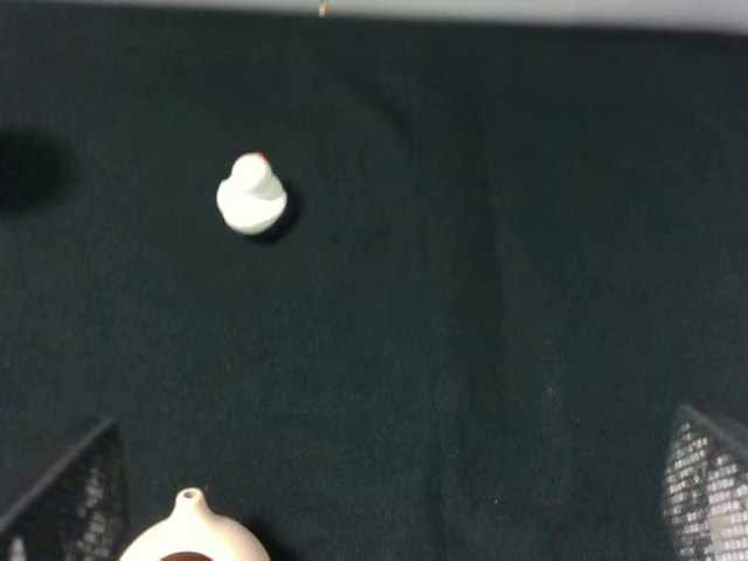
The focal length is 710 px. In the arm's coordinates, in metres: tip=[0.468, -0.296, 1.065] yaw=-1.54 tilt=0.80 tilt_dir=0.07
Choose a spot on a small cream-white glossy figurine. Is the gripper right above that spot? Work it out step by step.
Small cream-white glossy figurine: pixel (193, 534)
Spot straight below the gripper: (378, 549)
Gap right in the image ≈ -0.095 m
Gap up in the image ≈ 0.005 m
Image right, in the arm's axes = (cos(yaw), sin(yaw)) = (cos(-1.54), sin(-1.54)) = (0.031, -1.000)
Image up, in the arm's axes = (-sin(yaw), cos(yaw)) = (1.000, 0.031)
Move = gap right * image right + gap up * image up = -0.095 * (0.031, -1.000) + 0.005 * (1.000, 0.031) = (0.002, 0.095) m
Goal = tip + move = (0.468, -0.296) + (0.002, 0.095) = (0.470, -0.201) m
Distance to move = sqrt(0.002^2 + 0.095^2) = 0.095 m
Lined up (within 0.02 m)? 0.095 >= 0.02, so no
